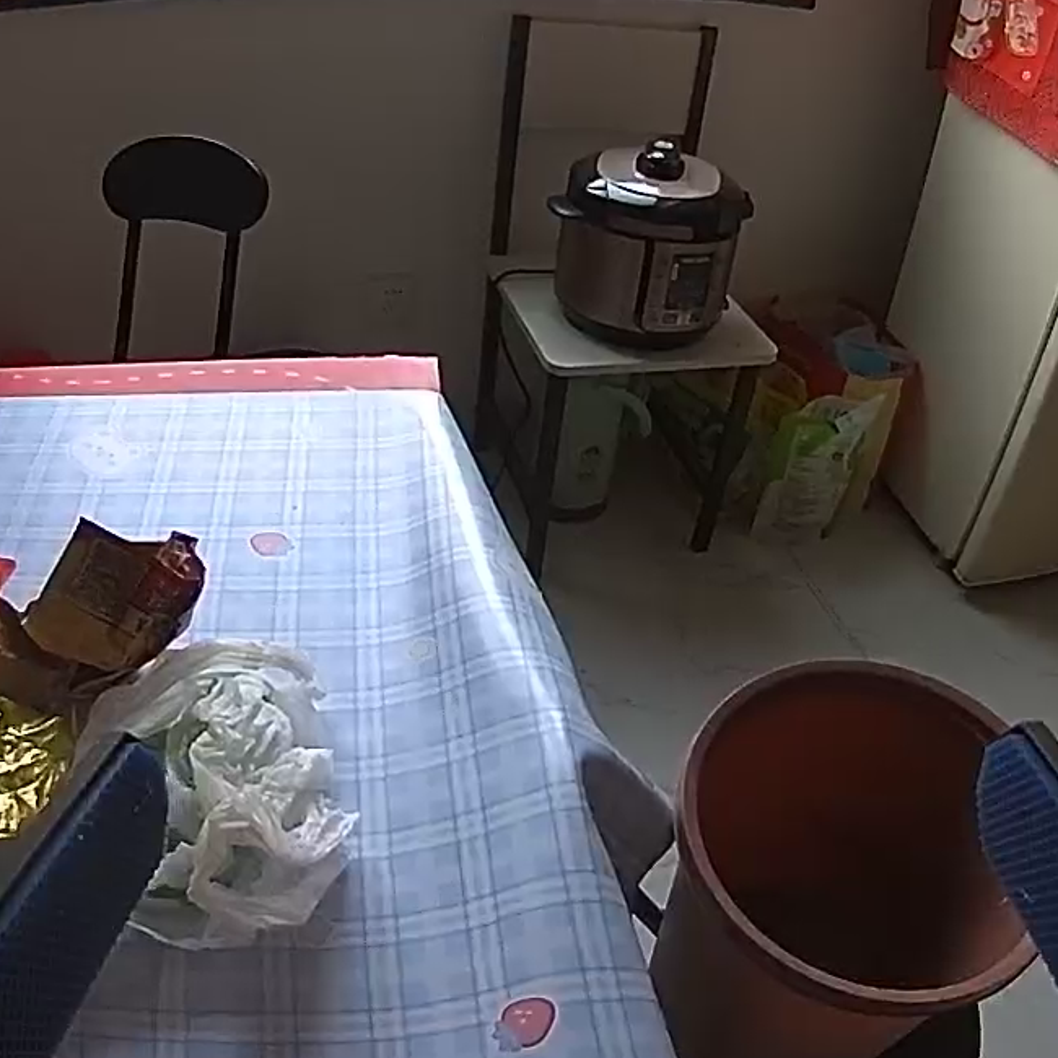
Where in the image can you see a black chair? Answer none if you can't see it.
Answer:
(184, 181)
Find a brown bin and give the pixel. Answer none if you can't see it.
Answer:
(835, 863)
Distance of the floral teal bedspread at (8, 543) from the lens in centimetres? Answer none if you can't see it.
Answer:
none
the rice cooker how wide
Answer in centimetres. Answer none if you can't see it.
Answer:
27.2 centimetres
